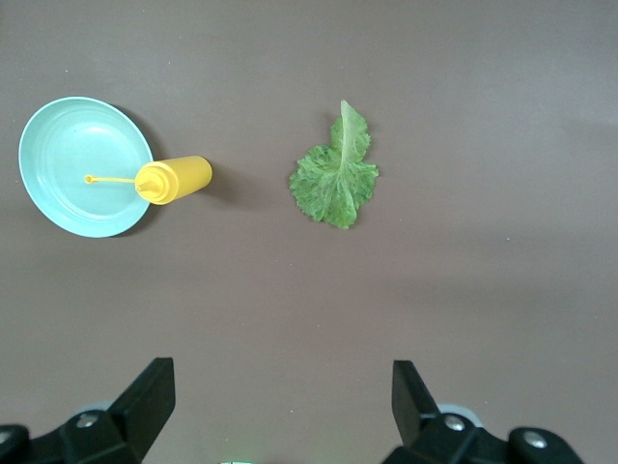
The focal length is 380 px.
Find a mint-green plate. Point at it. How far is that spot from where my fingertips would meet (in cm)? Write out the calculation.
Where the fingertips would meet: at (286, 370), depth ≈ 16.4 cm
Mint-green plate: at (75, 137), depth ≈ 53.6 cm
Ahead = object depth - fingertip depth = 53.6 - 16.4 = 37.2 cm
Right of the fingertips ≈ -33.1 cm
Down from the fingertips ≈ -19.9 cm
Distance = √(ahead² + right² + down²) = √(37.2² + (-33.1)² + (-19.9)²) = 53.6 cm
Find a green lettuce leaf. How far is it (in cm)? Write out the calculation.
Pixel: (333, 183)
Opposite edges: (309, 215), (367, 134)
Size in the image = √((367 - 309)² + (215 - 134)²) = 100 px
True size ≈ 14.0 cm
Depth = focal length · true size / size in the image = 380 · 14.0 / 100 = 53.2 cm
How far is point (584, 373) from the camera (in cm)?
59.7
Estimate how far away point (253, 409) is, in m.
0.645
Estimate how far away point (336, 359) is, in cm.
61.2
